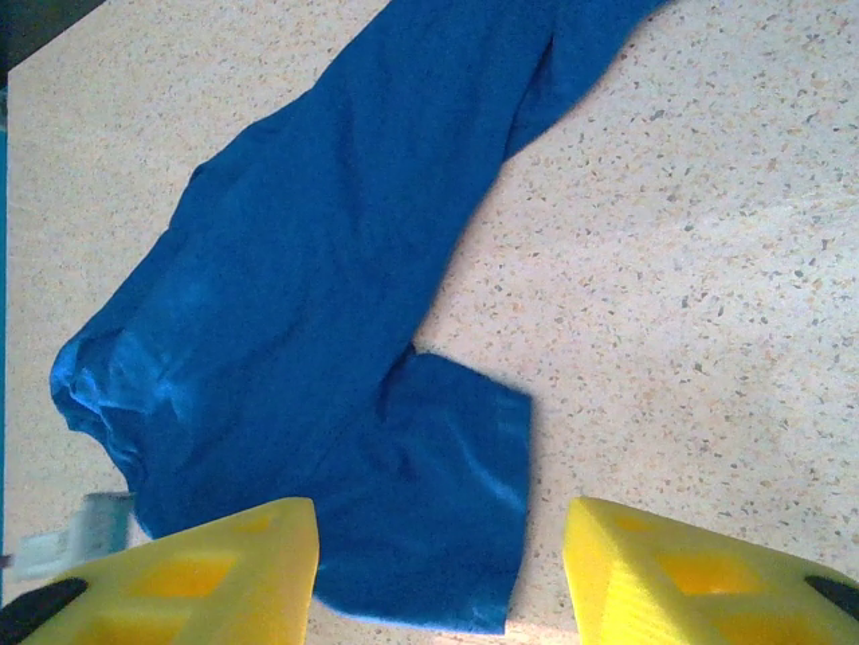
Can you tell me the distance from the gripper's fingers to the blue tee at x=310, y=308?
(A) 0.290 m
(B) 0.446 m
(A)
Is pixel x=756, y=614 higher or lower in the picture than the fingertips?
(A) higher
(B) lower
(B)
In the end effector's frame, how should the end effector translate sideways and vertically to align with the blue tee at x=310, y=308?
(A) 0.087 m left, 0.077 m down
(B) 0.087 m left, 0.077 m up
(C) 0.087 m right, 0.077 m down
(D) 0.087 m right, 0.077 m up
(A)
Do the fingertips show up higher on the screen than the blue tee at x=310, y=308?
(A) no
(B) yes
(A)
